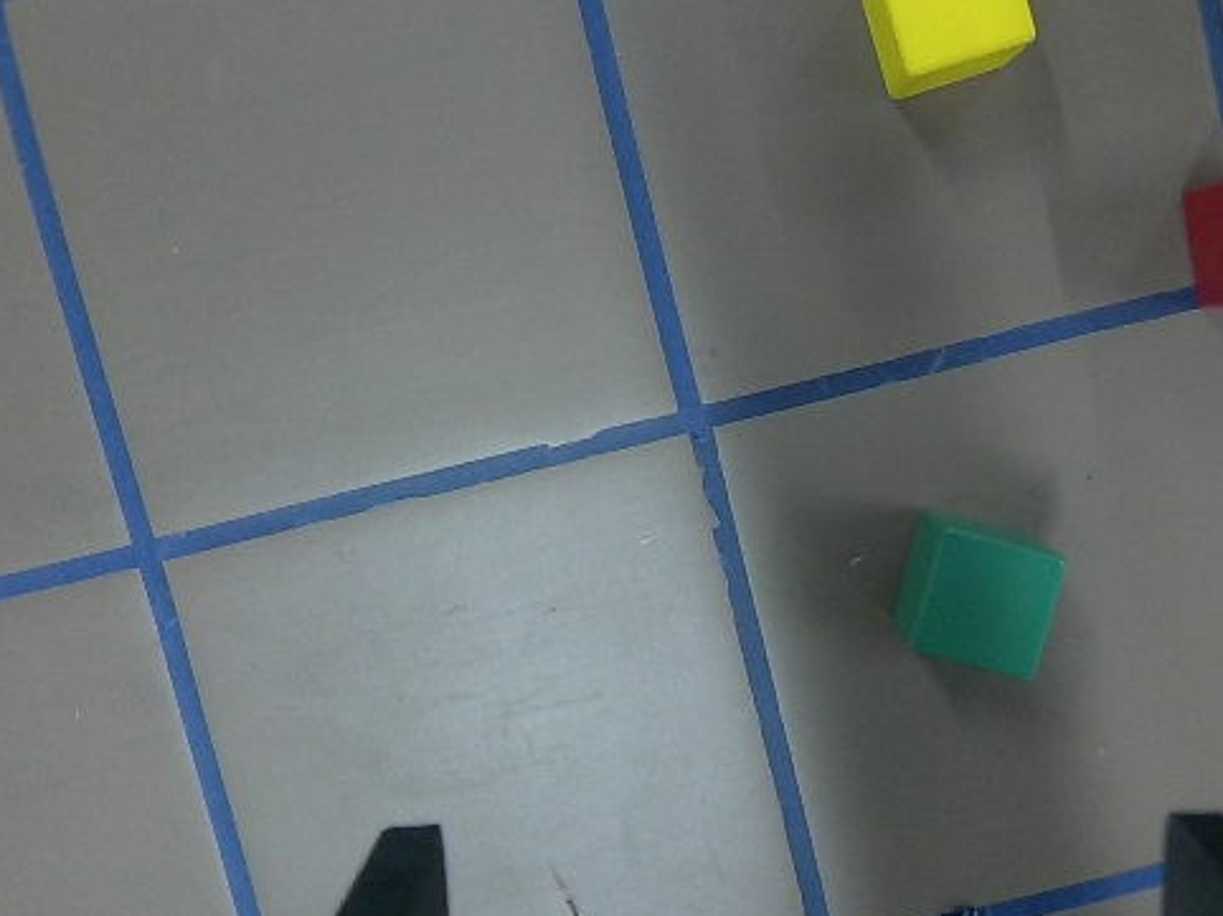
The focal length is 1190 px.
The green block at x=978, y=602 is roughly 6 centimeters across.
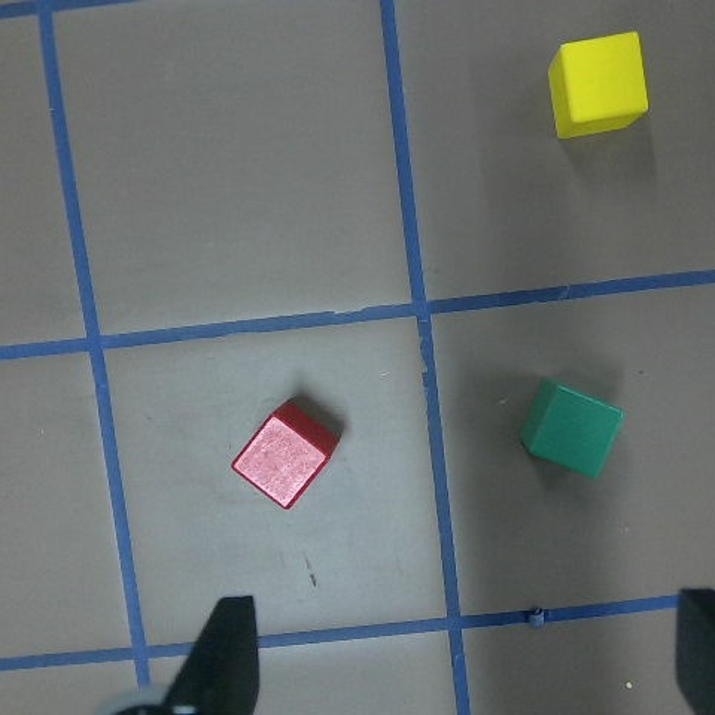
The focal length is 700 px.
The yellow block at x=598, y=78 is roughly 6 centimeters across.
